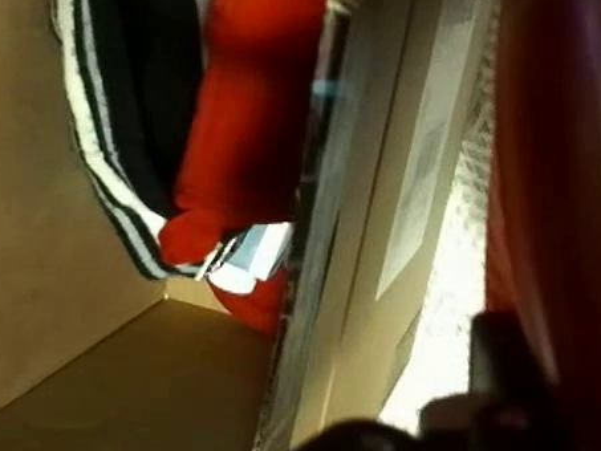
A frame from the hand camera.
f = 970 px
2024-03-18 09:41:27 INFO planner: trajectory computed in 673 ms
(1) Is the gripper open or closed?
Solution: It looks open
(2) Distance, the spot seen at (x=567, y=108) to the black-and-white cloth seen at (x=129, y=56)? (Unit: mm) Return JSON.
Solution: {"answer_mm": 279}
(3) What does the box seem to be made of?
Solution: The box seems to be made of brown cardboard.
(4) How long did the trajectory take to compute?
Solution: 673 ms
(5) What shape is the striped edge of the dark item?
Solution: The striped edge is a curved band.
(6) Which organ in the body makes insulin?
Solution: The pancreas
